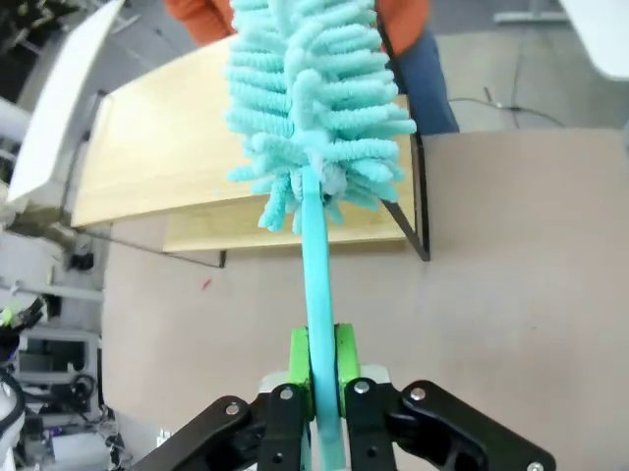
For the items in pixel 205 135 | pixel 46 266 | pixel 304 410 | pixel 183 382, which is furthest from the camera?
pixel 46 266

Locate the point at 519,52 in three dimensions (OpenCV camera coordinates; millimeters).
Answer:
(1018, -943, 1372)

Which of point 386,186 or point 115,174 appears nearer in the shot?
point 386,186

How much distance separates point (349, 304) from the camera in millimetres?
578

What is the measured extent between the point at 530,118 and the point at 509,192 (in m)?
1.129

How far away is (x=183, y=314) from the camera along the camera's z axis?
711mm

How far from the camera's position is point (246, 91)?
0.472 feet

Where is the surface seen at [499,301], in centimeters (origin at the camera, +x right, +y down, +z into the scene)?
(28.2, 9.1, 48.4)

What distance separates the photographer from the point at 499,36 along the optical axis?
143.1cm

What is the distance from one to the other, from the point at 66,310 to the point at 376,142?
304.6 centimetres

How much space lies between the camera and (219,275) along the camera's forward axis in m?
0.694

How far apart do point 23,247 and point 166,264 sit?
339.3 centimetres

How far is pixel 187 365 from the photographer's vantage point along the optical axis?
0.680 meters

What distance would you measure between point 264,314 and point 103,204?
357 millimetres

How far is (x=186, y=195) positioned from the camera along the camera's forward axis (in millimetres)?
312

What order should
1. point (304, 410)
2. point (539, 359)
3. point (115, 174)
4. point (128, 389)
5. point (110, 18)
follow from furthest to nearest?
point (110, 18) > point (128, 389) > point (539, 359) > point (115, 174) > point (304, 410)

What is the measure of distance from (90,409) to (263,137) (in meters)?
2.422

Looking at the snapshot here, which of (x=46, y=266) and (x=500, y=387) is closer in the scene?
(x=500, y=387)

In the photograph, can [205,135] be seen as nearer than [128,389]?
Yes

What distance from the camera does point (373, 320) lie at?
556 millimetres

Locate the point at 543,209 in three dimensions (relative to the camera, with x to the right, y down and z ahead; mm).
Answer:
(364, -52, 482)

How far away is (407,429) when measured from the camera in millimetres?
97

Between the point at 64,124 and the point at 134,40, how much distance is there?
87.43 inches
